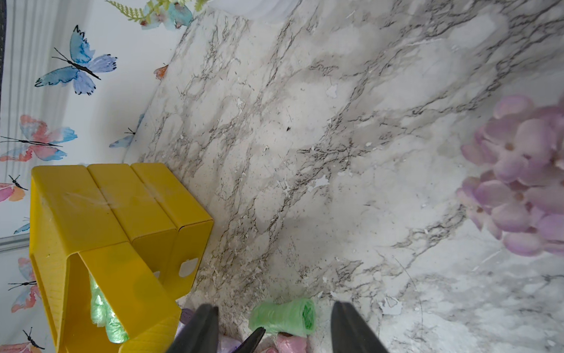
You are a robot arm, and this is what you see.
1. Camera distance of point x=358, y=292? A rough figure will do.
roughly 0.32 m
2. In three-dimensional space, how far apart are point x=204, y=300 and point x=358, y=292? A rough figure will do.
roughly 0.33 m
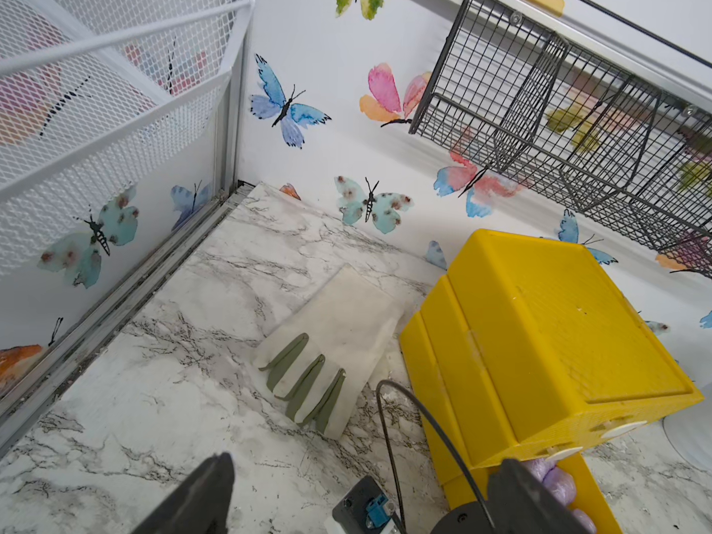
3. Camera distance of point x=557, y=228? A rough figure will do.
roughly 0.59 m
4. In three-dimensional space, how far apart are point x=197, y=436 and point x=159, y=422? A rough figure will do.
roughly 0.04 m
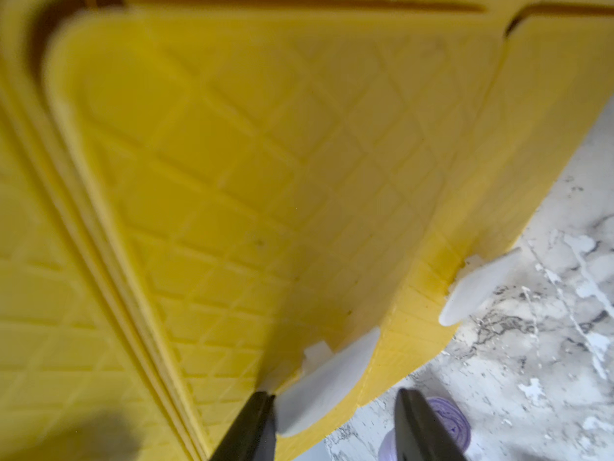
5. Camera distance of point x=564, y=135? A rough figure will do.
roughly 0.10 m
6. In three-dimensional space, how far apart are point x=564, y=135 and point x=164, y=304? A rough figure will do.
roughly 0.12 m
